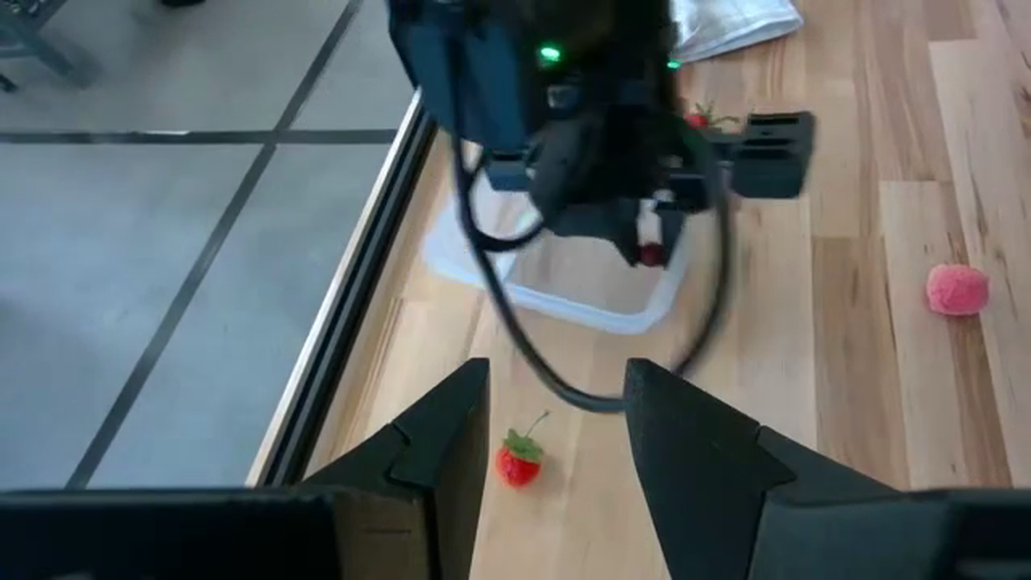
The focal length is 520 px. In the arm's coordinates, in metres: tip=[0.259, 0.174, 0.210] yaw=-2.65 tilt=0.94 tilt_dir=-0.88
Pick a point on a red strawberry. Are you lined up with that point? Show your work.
Red strawberry: pixel (519, 461)
Where the gripper would land if lowered straight down: (642, 533)
Gap right in the picture ≈ -0.067 m
Gap up in the picture ≈ 0.042 m
Picture right, in the arm's axes = (cos(yaw), sin(yaw)) = (cos(-2.65), sin(-2.65)) = (-0.882, -0.472)
Picture up, in the arm's axes = (-sin(yaw), cos(yaw)) = (0.472, -0.882)
Move = gap right × picture right + gap up × picture up = -0.067 × (-0.882, -0.472) + 0.042 × (0.472, -0.882) = (0.079, -0.005) m
New position = tip + move = (0.259, 0.174) + (0.079, -0.005) = (0.338, 0.169) m
Distance to move = √(0.079² + (-0.005)²) = 0.079 m
Lined up (within 0.02 m)? 0.079 ≥ 0.02, so no
